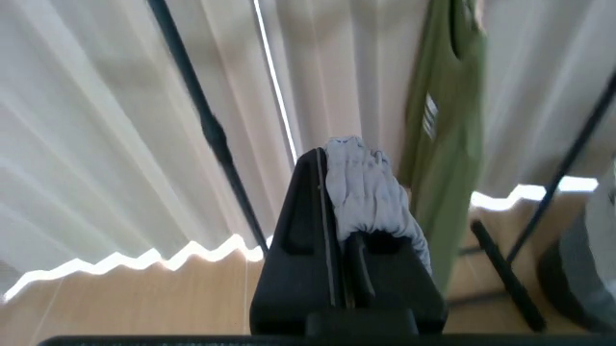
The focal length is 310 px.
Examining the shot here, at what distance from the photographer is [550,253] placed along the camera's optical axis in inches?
36.17

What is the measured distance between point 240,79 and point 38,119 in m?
0.476

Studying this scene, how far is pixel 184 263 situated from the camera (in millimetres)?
1093

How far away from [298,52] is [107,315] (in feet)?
3.369

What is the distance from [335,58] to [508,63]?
41.2 centimetres

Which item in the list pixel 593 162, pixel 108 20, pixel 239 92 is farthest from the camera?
pixel 593 162

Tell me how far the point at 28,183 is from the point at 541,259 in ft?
5.016

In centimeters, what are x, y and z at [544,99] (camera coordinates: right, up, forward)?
(62.1, 20.1, 80.0)

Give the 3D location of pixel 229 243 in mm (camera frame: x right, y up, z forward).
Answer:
(-277, -243, 1104)

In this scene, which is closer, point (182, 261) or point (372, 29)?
point (372, 29)

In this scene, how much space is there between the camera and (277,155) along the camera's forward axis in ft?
2.781

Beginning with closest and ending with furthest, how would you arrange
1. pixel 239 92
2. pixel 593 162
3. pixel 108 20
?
pixel 108 20 < pixel 239 92 < pixel 593 162

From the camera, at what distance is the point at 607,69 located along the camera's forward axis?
0.747m

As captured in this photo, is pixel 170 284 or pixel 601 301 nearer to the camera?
pixel 601 301

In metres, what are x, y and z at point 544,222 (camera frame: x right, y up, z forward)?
(0.836, -0.165, 1.080)

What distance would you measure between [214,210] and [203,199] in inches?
2.38

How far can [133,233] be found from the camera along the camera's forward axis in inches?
40.24

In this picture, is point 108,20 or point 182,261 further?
point 182,261

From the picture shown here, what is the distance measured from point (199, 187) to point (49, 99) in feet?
1.345

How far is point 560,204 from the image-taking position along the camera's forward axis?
1.118 metres

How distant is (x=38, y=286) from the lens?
3.608 feet

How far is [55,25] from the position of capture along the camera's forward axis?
1.846 feet

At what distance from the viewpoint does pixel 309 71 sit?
2.259 ft
